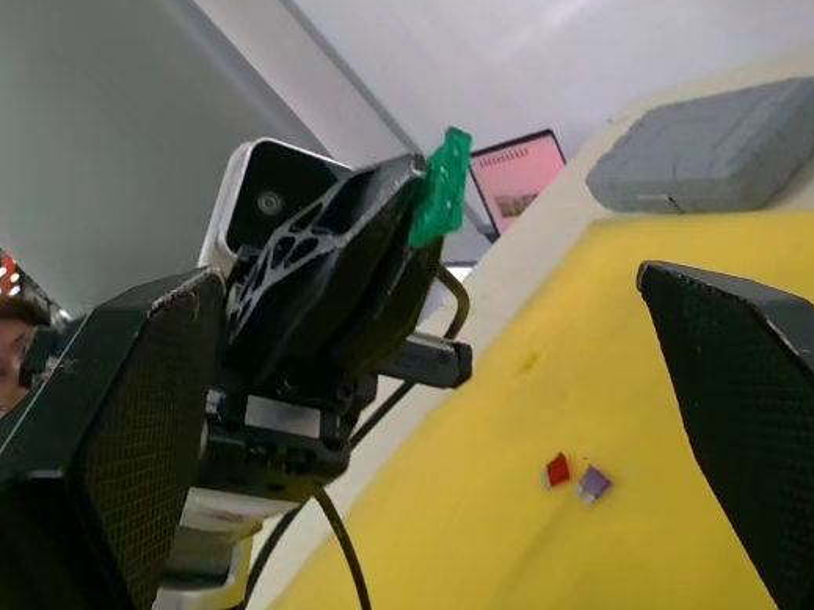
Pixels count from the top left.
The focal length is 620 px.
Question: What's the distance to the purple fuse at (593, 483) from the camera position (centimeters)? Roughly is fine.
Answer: ~34 cm

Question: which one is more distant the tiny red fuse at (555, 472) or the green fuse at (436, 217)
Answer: the tiny red fuse

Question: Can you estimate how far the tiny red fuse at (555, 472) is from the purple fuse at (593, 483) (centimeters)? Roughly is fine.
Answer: ~3 cm

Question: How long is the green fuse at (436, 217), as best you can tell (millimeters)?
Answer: ~21 mm

